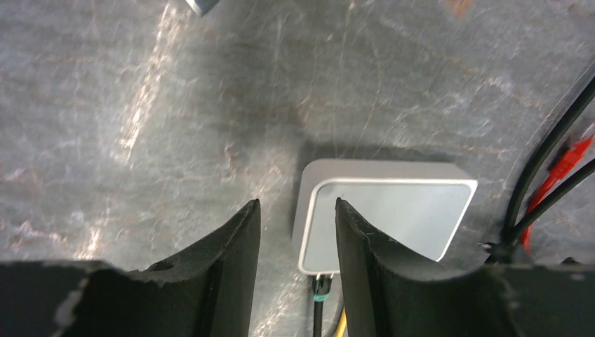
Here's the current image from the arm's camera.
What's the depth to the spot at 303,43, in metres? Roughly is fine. 0.14
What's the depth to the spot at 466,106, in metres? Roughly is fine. 0.18
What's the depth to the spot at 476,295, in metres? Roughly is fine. 0.04
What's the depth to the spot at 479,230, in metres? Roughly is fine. 0.24
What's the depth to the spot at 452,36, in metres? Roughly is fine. 0.16
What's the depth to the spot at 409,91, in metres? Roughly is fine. 0.17
